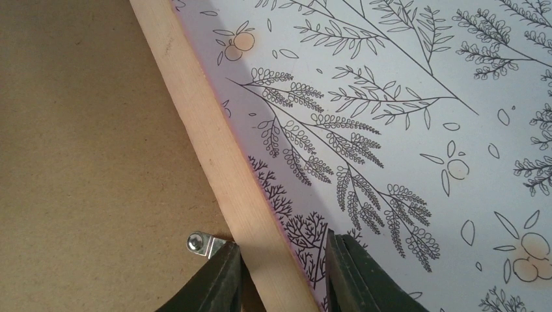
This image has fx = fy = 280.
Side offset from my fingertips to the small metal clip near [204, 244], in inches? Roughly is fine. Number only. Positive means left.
1
